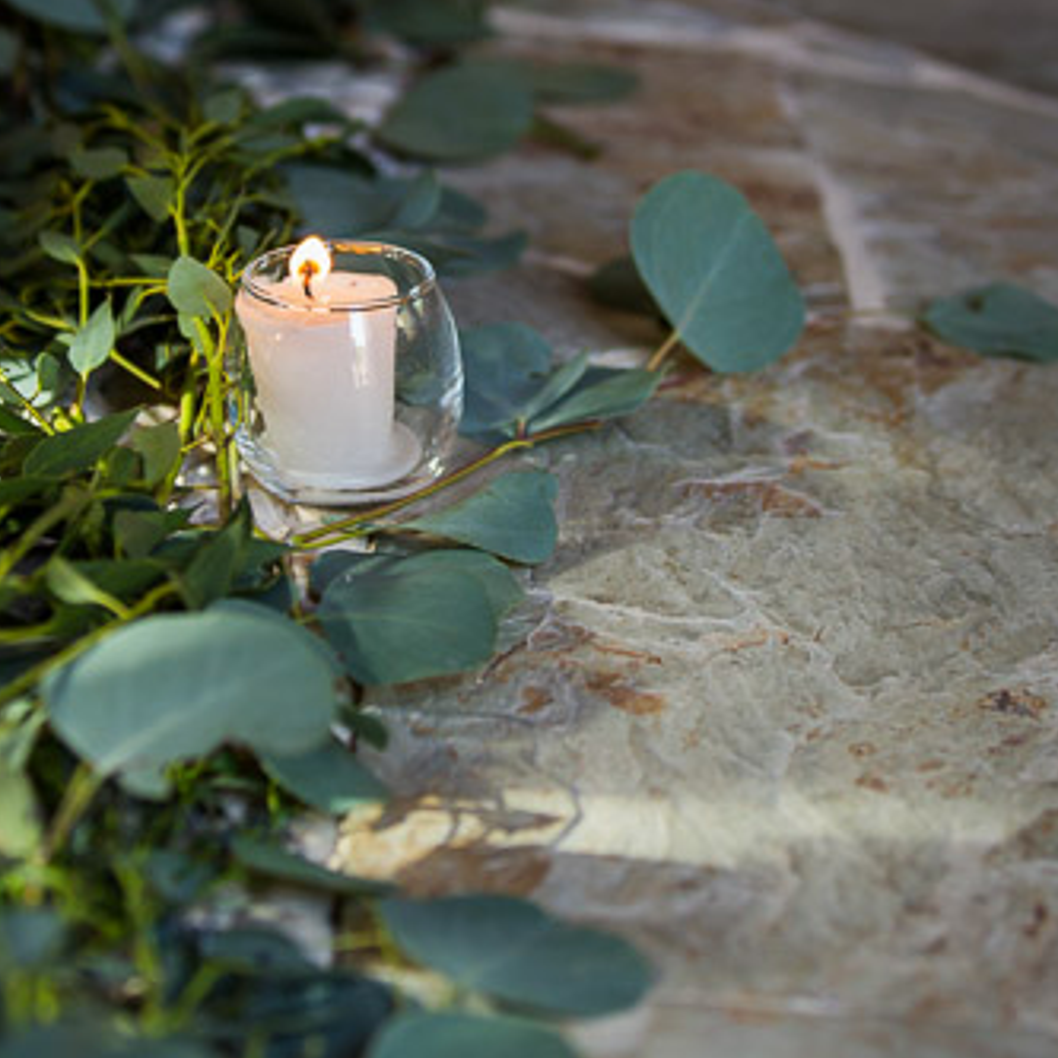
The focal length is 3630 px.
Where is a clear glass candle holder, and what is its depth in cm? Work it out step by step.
Pixel: (344, 376)
Edges: (341, 239), (347, 503)
Apparent span = sqrt((347 - 341)**2 + (503 - 239)**2) = 264 px
Physical span ~ 6.7 cm
Distance = focal length * physical span / apparent span = 3630 * 6.7 / 264 = 92.1 cm
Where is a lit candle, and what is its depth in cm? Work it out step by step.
Pixel: (325, 373)
Edges: (303, 239), (347, 487)
Apparent span = sqrt((347 - 303)**2 + (487 - 239)**2) = 252 px
Physical span ~ 6.4 cm
Distance = focal length * physical span / apparent span = 3630 * 6.4 / 252 = 92.2 cm
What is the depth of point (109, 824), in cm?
80.9
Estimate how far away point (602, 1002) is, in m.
0.79
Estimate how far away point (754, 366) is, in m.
1.00
